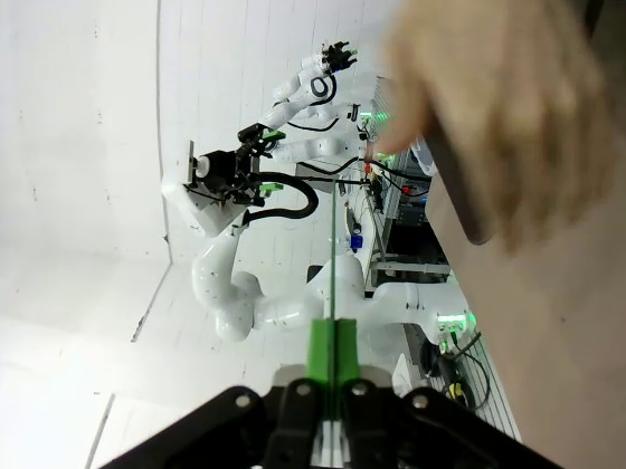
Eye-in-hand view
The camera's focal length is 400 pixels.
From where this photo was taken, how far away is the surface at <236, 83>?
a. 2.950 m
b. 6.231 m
a. 2.950 m

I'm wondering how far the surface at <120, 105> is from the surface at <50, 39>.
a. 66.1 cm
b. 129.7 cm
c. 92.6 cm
c. 92.6 cm

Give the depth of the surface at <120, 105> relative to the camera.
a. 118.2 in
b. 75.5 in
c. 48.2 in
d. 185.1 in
a. 118.2 in

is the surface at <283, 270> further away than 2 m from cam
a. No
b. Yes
b. Yes

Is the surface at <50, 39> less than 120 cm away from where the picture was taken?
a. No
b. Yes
a. No

